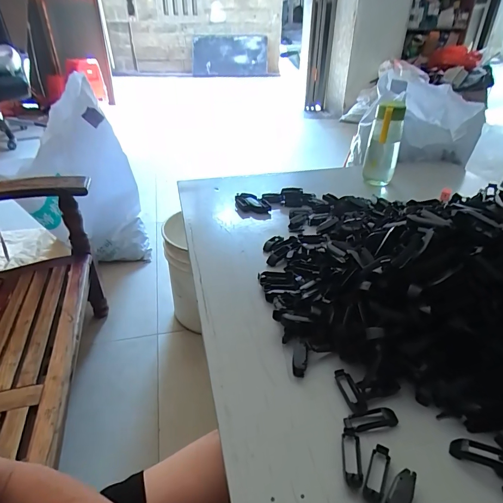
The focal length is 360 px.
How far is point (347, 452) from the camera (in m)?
0.336
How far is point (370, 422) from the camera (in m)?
0.368
